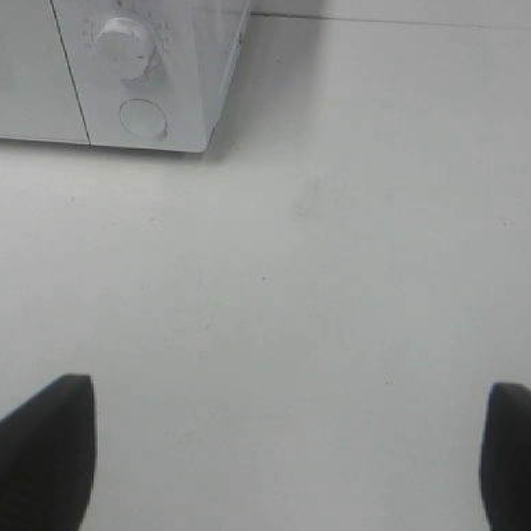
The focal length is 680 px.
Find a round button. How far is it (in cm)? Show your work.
Pixel: (145, 118)
Edges: (121, 119), (165, 119)
Apparent size = 165 - 121 = 44 px
Actual size ≈ 3.3 cm
Depth = focal length · actual size / apparent size = 680 · 3.3 / 44 = 51.0 cm
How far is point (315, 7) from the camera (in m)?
0.705
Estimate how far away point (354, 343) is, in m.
0.425
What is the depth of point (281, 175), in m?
0.532
